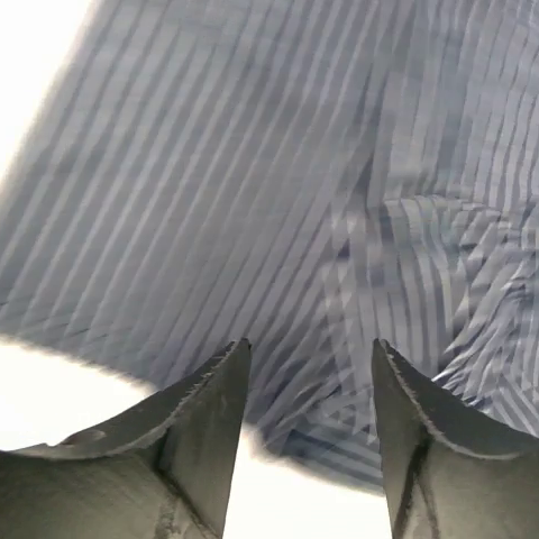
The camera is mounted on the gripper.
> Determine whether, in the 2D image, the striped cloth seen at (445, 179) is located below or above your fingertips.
The striped cloth seen at (445, 179) appears above the fingertips in the 2D image.
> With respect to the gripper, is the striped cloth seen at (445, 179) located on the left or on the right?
The answer is right.
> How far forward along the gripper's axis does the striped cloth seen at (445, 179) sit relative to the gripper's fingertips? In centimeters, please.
6.9 cm from the fingertips.
